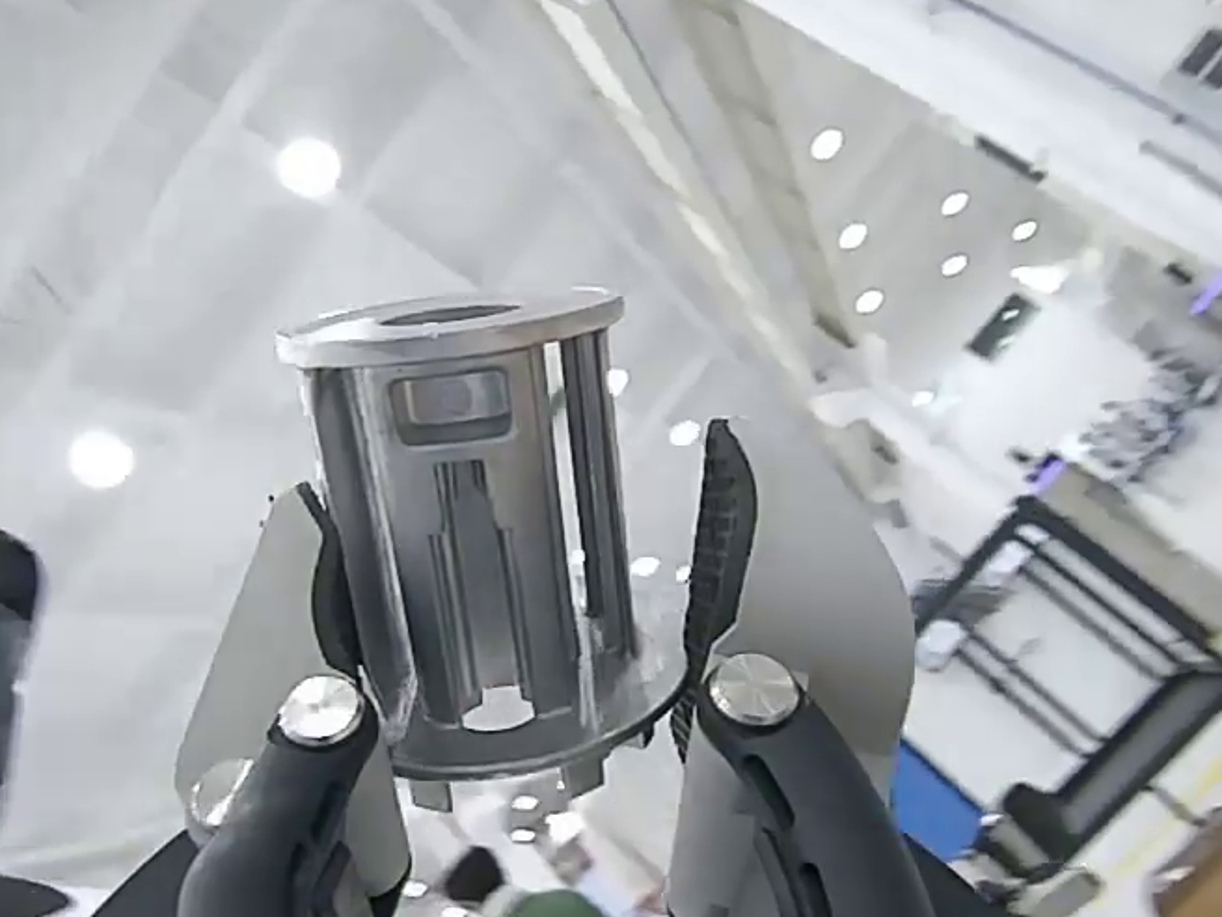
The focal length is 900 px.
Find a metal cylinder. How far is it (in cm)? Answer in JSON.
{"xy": [507, 658], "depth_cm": 11.1}
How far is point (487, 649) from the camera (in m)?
0.111
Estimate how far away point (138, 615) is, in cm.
394.0
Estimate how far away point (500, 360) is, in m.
0.103
